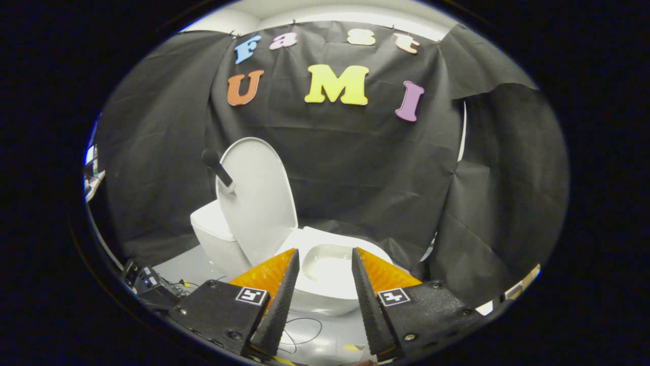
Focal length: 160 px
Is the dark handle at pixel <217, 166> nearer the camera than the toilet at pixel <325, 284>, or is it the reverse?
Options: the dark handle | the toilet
the dark handle
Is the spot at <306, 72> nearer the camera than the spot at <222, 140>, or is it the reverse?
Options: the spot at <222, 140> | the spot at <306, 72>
the spot at <306, 72>
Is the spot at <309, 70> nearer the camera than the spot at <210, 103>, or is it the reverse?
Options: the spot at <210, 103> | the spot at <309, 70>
the spot at <309, 70>
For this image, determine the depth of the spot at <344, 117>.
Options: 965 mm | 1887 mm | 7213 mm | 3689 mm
965 mm
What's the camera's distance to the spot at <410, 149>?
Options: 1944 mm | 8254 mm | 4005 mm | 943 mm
943 mm
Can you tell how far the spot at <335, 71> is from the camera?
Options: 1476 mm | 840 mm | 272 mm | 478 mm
840 mm
